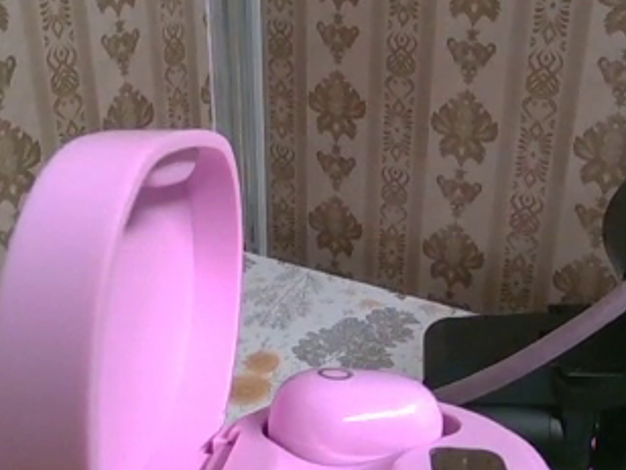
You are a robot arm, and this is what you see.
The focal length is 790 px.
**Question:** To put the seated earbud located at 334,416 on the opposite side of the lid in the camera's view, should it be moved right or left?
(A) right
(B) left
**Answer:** (B) left

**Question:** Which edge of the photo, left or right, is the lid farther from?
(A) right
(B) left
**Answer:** (A) right

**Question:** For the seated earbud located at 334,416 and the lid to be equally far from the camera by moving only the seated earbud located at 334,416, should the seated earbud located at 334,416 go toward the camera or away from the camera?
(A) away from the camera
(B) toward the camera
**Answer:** (B) toward the camera

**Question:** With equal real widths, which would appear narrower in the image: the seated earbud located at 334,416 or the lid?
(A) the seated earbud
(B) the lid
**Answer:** (A) the seated earbud

